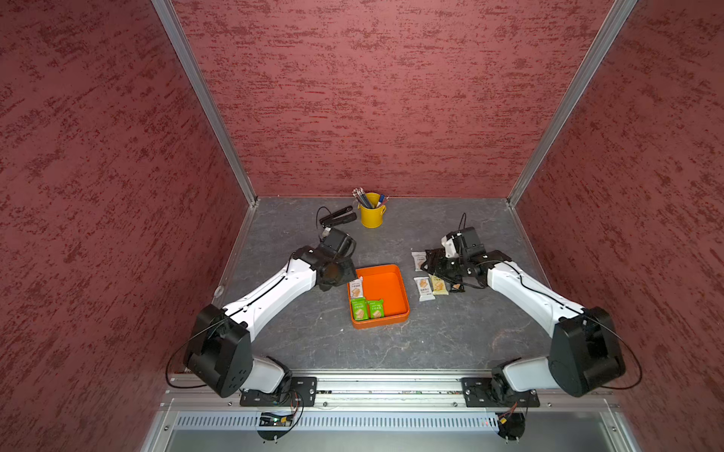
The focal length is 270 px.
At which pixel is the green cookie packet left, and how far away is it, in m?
(359, 304), 0.883 m
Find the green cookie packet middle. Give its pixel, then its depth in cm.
(376, 306), 89.8 cm
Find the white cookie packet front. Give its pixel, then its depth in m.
(423, 286), 0.946 m
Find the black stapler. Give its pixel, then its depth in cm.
(346, 214), 114.9 cm
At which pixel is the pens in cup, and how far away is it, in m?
(358, 193), 1.016 m
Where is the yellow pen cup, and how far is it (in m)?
(371, 217), 1.093 m
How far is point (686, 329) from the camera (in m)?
0.58
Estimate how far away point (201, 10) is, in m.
0.73
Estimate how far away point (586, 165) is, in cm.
86.0
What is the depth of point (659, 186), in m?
0.64
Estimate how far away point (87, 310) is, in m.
0.54
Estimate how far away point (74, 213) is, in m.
0.52
